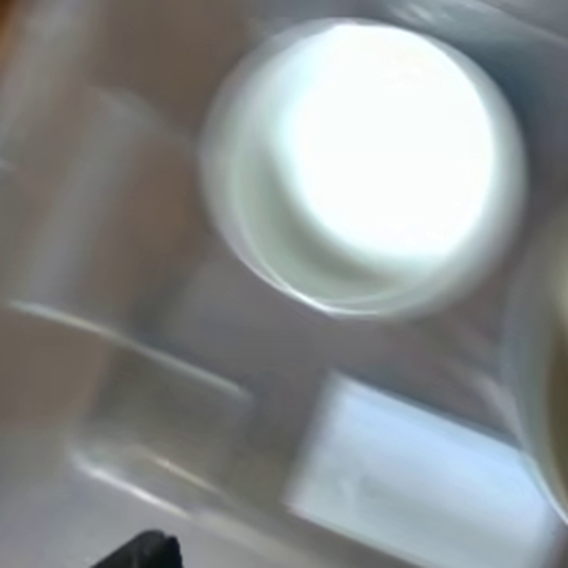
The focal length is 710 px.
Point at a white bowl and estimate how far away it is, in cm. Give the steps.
Location: (365, 168)
Endpoints: (363, 22), (363, 315)
Apparent span = 315 - 22 = 293 px
Real span ~ 12.6 cm
Distance from the camera = focal length * real span / apparent span = 710 * 12.6 / 293 = 30.5 cm
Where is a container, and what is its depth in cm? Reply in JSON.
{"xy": [109, 393], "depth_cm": 35.4}
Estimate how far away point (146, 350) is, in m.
0.354
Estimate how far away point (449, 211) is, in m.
0.306
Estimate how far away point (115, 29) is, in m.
0.252
